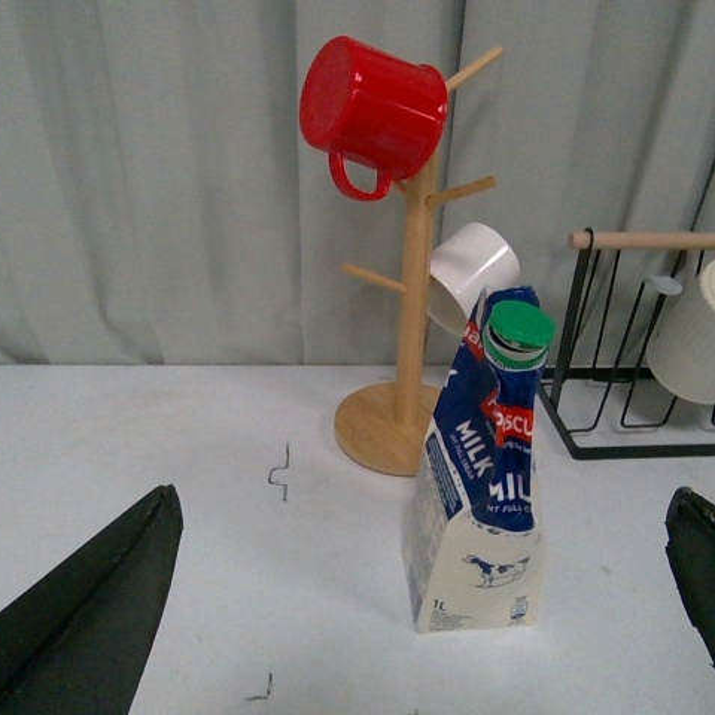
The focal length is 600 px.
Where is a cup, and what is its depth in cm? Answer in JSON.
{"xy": [374, 107], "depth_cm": 34.4}
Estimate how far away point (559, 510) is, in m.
0.454
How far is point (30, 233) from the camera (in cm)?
51.1
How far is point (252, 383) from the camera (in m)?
0.601
